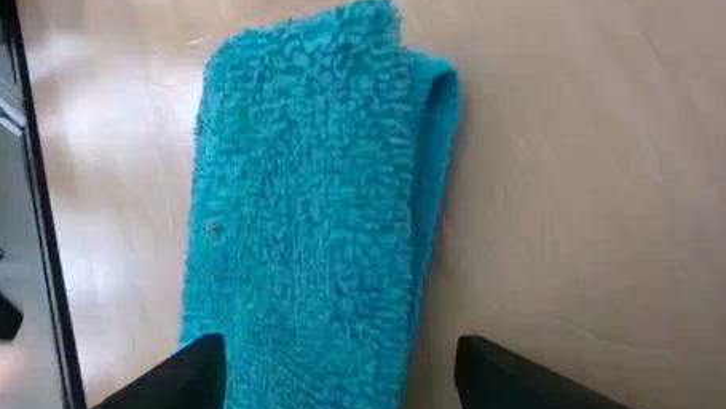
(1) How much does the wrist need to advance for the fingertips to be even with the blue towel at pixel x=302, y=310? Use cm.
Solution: 0.7 cm.
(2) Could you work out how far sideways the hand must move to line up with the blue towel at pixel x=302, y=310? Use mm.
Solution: 12 mm to the left.
